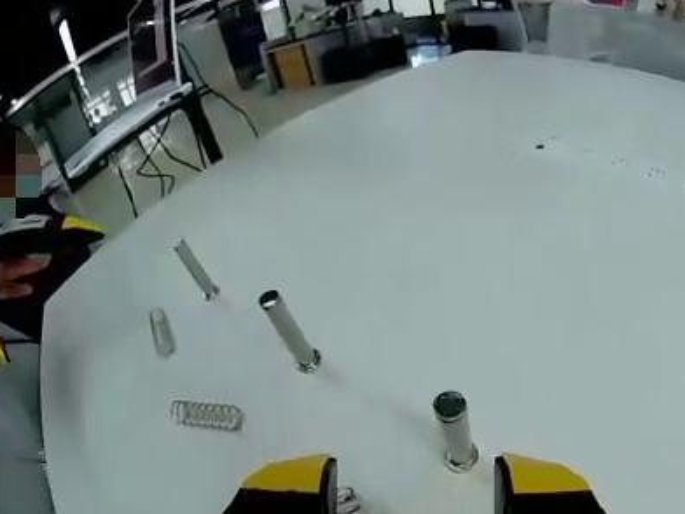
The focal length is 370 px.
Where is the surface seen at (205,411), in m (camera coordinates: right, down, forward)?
(-0.092, 0.096, 0.215)

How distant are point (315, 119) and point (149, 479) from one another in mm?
616

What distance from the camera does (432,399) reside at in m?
0.18

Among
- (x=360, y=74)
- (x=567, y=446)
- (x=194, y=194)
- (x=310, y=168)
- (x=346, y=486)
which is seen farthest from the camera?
(x=360, y=74)

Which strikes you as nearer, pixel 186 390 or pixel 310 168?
pixel 186 390

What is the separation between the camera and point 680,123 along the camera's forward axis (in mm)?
348

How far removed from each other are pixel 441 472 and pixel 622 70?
910mm

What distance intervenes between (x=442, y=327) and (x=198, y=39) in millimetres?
5940

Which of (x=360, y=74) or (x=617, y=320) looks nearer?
(x=617, y=320)

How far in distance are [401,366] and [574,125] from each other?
0.40 metres

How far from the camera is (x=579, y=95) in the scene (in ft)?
1.57

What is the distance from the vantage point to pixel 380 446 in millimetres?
165

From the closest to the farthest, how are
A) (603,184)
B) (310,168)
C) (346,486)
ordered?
(346,486) → (603,184) → (310,168)

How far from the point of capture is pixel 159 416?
0.22 meters

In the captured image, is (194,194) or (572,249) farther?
(194,194)

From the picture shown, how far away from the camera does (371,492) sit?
147mm

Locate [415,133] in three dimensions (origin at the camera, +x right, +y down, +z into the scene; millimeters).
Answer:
(90, -164, 464)

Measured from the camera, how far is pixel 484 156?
0.36 metres

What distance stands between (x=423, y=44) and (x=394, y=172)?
5343 mm

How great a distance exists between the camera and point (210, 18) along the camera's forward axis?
14.712 ft

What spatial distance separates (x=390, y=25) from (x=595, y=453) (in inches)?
221.58

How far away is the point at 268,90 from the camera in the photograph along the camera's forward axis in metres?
5.13

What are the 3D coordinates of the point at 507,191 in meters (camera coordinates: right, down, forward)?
(0.144, -0.061, 0.303)
